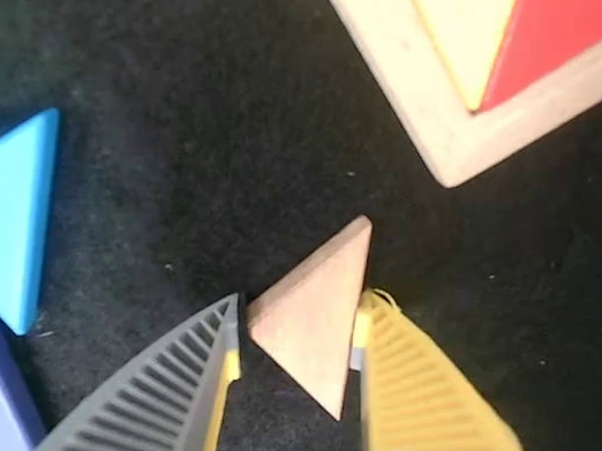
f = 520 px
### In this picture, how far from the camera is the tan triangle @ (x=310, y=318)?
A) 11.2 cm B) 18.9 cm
A) 11.2 cm

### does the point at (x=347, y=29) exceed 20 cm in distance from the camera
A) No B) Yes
A) No

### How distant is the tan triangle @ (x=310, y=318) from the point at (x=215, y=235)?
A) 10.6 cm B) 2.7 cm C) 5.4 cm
B) 2.7 cm

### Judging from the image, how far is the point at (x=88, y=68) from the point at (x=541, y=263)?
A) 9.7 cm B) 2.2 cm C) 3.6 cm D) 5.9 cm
A) 9.7 cm

